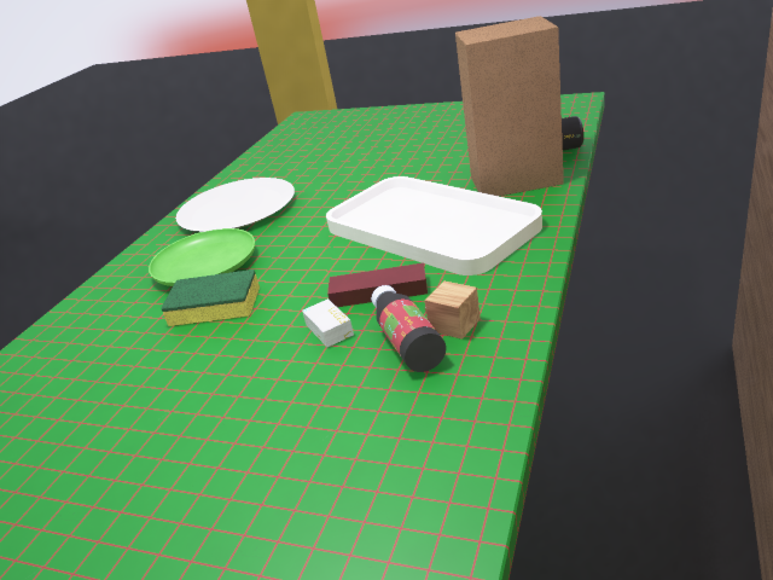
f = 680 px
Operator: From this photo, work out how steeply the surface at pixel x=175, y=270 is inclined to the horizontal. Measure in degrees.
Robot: Approx. 0 deg
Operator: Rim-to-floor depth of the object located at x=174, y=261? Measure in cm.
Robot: Approx. 1.5 cm
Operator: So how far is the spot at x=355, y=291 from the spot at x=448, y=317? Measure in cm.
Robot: Approx. 14.5 cm
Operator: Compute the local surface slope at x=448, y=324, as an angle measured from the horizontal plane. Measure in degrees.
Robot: Approx. 90 deg
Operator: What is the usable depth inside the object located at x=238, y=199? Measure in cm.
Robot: Approx. 1.1 cm
